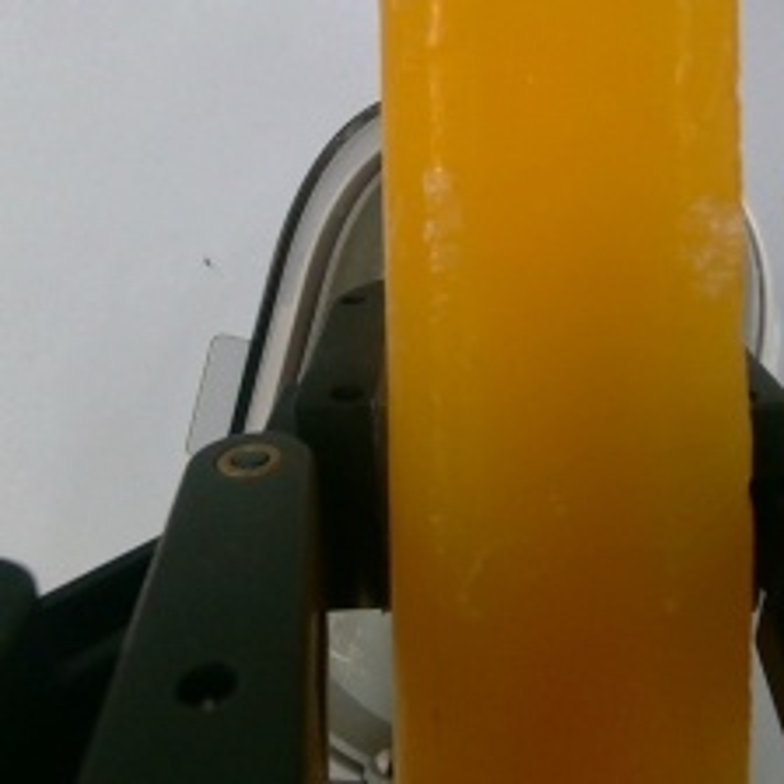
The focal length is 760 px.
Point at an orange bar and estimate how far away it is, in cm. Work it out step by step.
Position in the image: (561, 110)
Opposite edges: (391, 366), (741, 360)
Size in the image = sqrt((741 - 391)^2 + (366 - 360)^2) = 350 px
True size ≈ 3.4 cm
Distance = focal length * true size / size in the image = 760 * 3.4 / 350 = 7.4 cm
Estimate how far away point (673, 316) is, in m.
0.072
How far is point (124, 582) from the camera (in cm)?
7.3
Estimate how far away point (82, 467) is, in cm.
18.8
